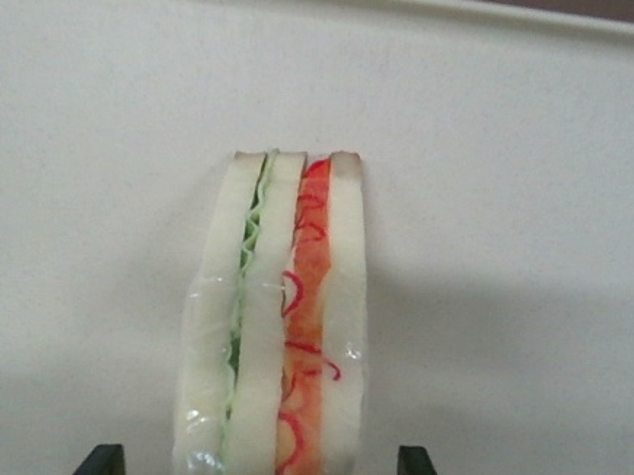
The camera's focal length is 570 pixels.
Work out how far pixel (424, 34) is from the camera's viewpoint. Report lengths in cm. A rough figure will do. 21 cm.
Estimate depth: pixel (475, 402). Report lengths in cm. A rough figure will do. 22 cm.
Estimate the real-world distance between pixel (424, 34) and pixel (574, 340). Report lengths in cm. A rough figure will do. 13 cm.
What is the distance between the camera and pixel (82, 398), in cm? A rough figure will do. 22 cm.
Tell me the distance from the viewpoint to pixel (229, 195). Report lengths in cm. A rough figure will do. 18 cm.
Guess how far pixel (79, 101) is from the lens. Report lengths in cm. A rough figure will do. 21 cm.
